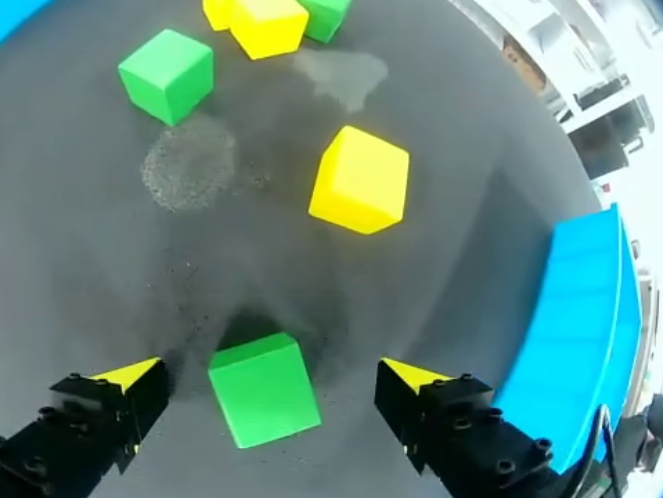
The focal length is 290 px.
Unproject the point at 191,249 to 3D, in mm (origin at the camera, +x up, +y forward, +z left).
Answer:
(0, 106, 54)

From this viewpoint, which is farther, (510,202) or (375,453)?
(510,202)

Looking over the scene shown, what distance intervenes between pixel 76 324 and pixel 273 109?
0.132m

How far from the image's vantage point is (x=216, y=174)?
11.4 cm

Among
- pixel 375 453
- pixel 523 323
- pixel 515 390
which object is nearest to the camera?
pixel 375 453

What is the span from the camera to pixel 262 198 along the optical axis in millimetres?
118

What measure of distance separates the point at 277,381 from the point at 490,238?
0.146 meters

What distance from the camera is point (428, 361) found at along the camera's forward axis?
0.434 ft

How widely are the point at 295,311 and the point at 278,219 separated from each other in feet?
0.127

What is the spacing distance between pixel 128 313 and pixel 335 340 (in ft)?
0.283

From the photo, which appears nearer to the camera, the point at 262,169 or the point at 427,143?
the point at 262,169

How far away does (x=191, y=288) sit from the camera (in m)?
0.103

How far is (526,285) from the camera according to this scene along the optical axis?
0.168m

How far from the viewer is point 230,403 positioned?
0.236 feet

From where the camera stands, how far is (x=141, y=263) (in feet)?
0.321

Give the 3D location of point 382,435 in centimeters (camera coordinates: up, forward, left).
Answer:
(-8.8, 11.9, -2.8)

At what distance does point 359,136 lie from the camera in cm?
10.4
